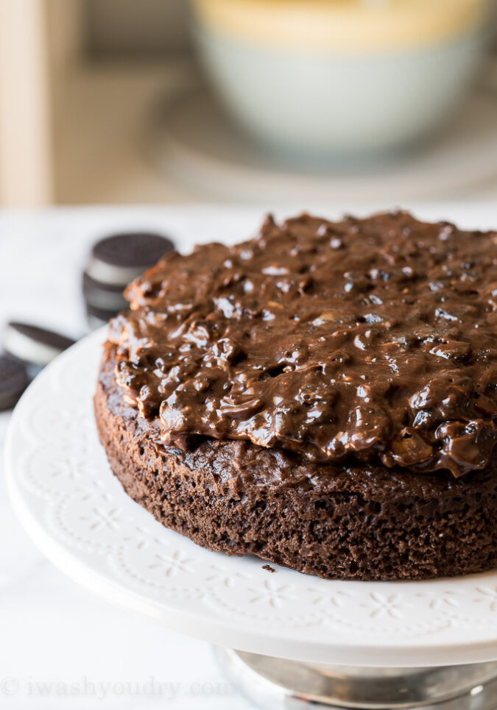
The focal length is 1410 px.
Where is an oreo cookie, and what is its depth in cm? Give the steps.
Location: (125, 257)
Edge pixels: (86, 272), (169, 240)
Size in the image = √((169 - 86)² + (272 - 240)²) = 89 px
Physical size ≈ 4.5 cm
Depth = focal length × physical size / size in the image = 1410 × 4.5 / 89 = 71.3 cm
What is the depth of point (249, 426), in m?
0.521
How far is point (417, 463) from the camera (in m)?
0.511
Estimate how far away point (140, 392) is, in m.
0.543
